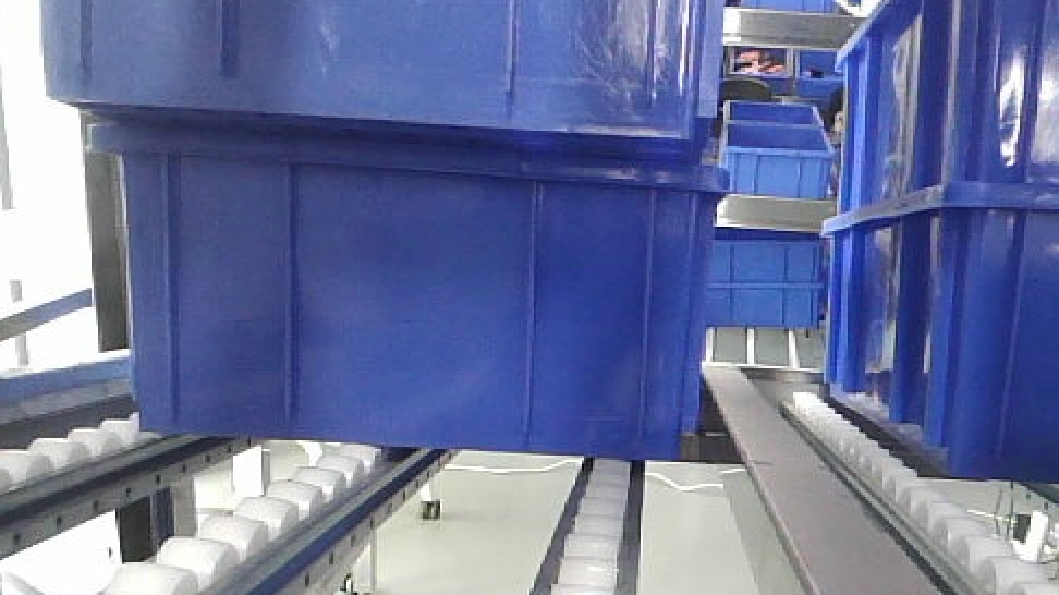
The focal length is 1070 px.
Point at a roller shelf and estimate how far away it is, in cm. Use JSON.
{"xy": [173, 567], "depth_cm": 43.3}
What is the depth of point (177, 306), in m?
0.604
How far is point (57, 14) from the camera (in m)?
0.537
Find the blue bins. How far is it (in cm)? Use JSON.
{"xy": [412, 325], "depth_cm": 61.1}
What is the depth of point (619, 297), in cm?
61.2
